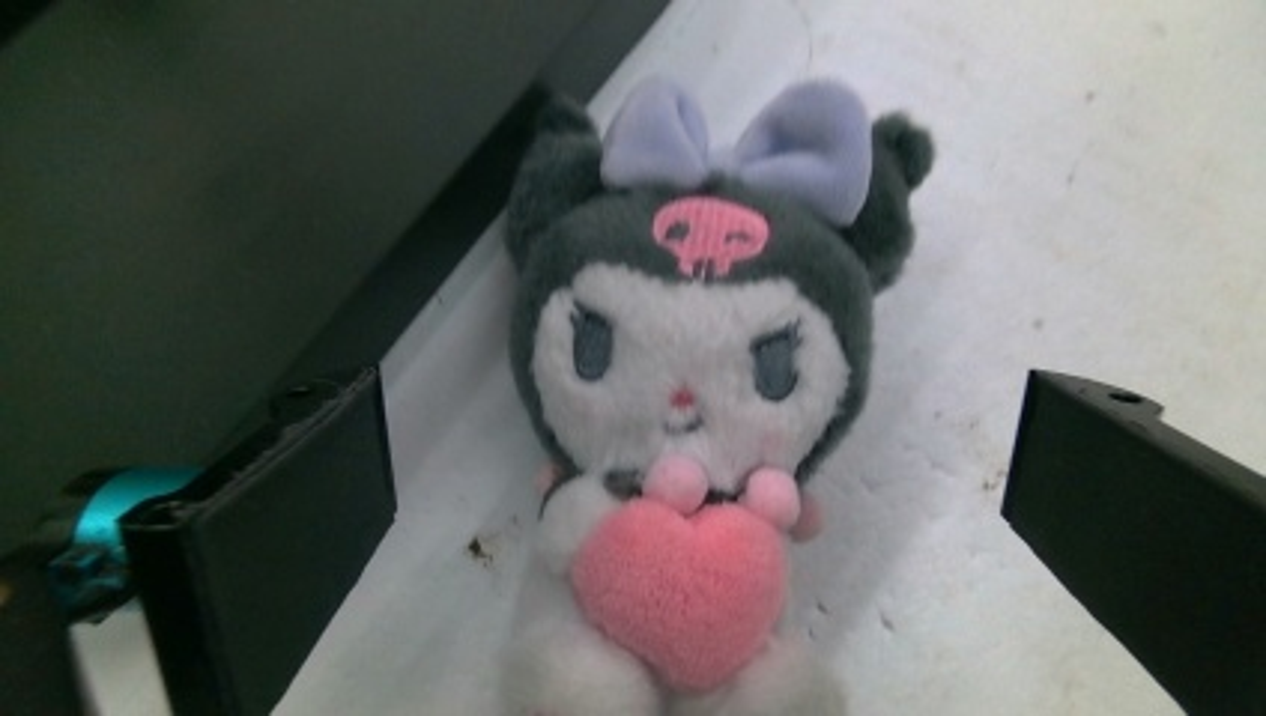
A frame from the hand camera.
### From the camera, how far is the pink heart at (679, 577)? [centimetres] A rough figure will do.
9

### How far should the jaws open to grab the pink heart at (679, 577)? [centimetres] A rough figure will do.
3

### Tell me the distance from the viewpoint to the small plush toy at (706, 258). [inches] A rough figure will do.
4

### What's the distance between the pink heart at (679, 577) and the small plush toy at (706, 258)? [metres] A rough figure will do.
0.05

